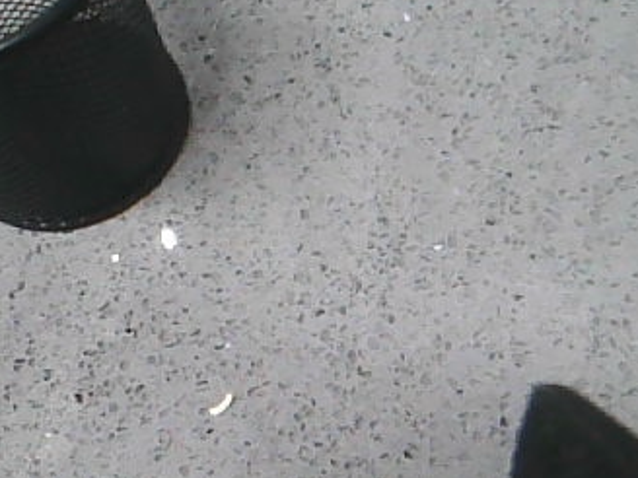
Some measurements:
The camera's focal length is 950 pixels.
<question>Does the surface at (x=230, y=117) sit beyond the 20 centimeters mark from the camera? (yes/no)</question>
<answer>yes</answer>
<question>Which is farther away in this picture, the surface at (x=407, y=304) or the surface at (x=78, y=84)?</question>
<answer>surface at (x=407, y=304)</answer>
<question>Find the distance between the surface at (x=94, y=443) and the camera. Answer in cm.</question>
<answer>27.3</answer>
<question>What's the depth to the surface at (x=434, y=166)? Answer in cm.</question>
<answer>30.1</answer>
